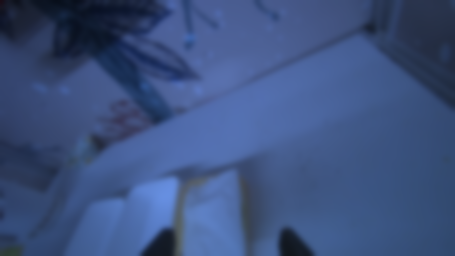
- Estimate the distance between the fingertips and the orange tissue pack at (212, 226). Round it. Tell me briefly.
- About 14 centimetres.
